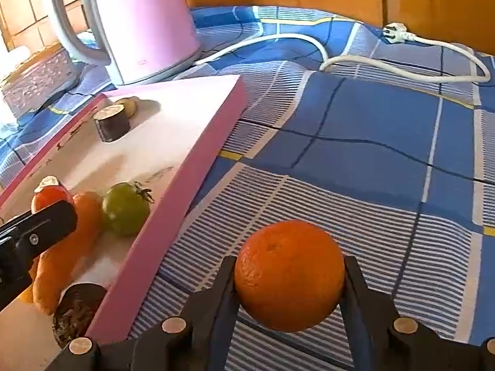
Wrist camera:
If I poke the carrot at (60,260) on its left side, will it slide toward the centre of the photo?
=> yes
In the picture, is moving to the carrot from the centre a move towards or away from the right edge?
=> away from
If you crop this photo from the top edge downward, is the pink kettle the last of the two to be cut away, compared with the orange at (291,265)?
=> no
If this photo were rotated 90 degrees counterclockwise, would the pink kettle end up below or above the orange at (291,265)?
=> below
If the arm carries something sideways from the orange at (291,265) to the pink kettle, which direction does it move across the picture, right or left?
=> left
